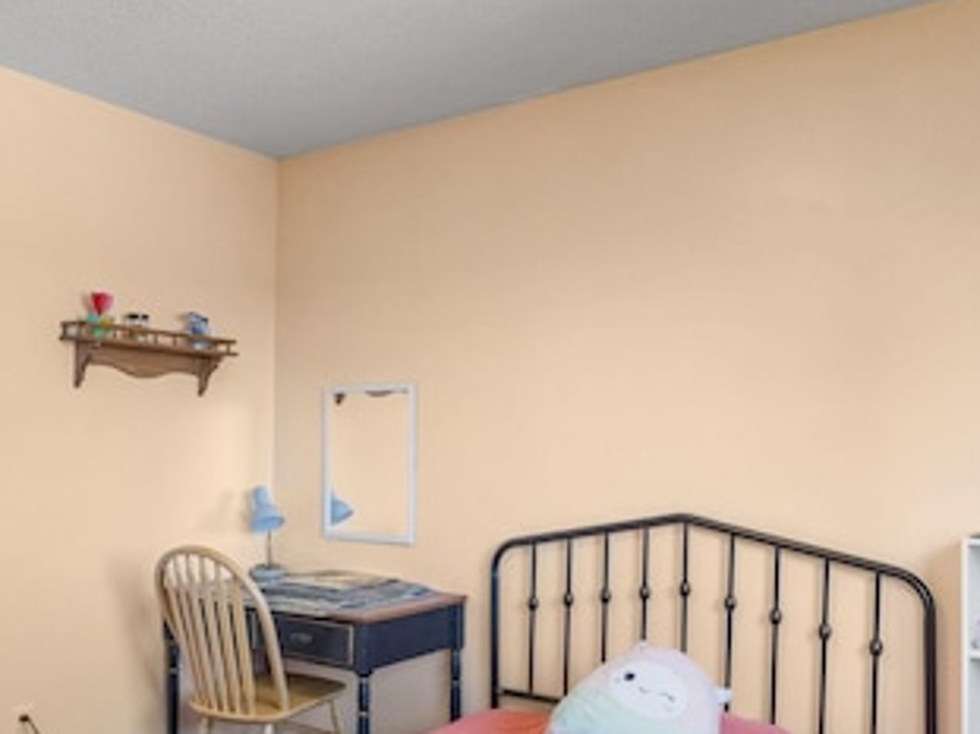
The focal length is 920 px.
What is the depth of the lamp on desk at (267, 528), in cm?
361.9
